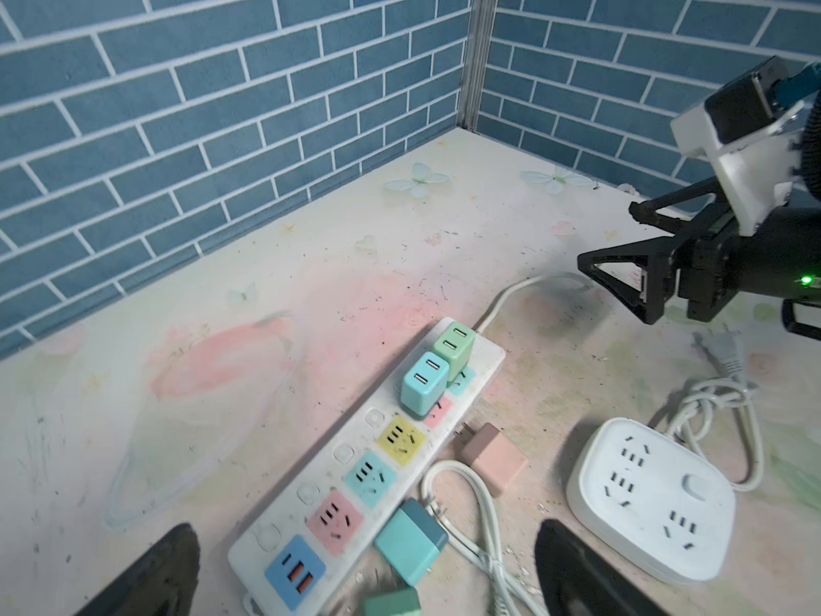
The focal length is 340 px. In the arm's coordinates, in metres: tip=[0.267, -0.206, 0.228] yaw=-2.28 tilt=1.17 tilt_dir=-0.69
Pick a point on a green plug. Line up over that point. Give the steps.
Green plug: at (455, 349)
Where the gripper would land: (372, 606)
Gap right in the picture ≈ 0.080 m
Gap up in the picture ≈ 0.170 m
Picture right, in the arm's axes = (cos(yaw), sin(yaw)) = (cos(-2.28), sin(-2.28)) = (-0.651, -0.759)
Picture up, in the arm's axes = (-sin(yaw), cos(yaw)) = (0.759, -0.651)
Move = gap right * picture right + gap up * picture up = 0.080 * (-0.651, -0.759) + 0.170 * (0.759, -0.651) = (0.077, -0.171) m
Target = tip + move = (0.267, -0.206) + (0.077, -0.171) = (0.344, -0.377) m
Length of the move = sqrt(0.077^2 + (-0.171)^2) = 0.188 m
Lined up to begin with (within 0.02 m)? 0.188 >= 0.02, so no
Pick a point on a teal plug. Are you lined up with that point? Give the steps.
Teal plug: at (422, 384)
Where the gripper would land: (372, 606)
Gap right in the picture ≈ 0.047 m
Gap up in the picture ≈ 0.139 m
Picture right, in the arm's axes = (cos(yaw), sin(yaw)) = (cos(-2.28), sin(-2.28)) = (-0.651, -0.759)
Picture up, in the arm's axes = (-sin(yaw), cos(yaw)) = (0.759, -0.651)
Move = gap right * picture right + gap up * picture up = 0.047 * (-0.651, -0.759) + 0.139 * (0.759, -0.651) = (0.075, -0.126) m
Target = tip + move = (0.267, -0.206) + (0.075, -0.126) = (0.342, -0.332) m
Length of the move = sqrt(0.075^2 + (-0.126)^2) = 0.147 m
Lined up (within 0.02 m)? 0.147 >= 0.02, so no
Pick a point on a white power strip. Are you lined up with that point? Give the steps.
White power strip: at (343, 453)
Where the gripper would land: (372, 606)
Gap right in the picture ≈ -0.024 m
Gap up in the picture ≈ 0.105 m
Picture right, in the arm's axes = (cos(yaw), sin(yaw)) = (cos(-2.28), sin(-2.28)) = (-0.651, -0.759)
Picture up, in the arm's axes = (-sin(yaw), cos(yaw)) = (0.759, -0.651)
Move = gap right * picture right + gap up * picture up = -0.024 * (-0.651, -0.759) + 0.105 * (0.759, -0.651) = (0.095, -0.050) m
Target = tip + move = (0.267, -0.206) + (0.095, -0.050) = (0.362, -0.256) m
Length of the move = sqrt(0.095^2 + (-0.050)^2) = 0.107 m
Lined up (within 0.02 m)? 0.107 >= 0.02, so no
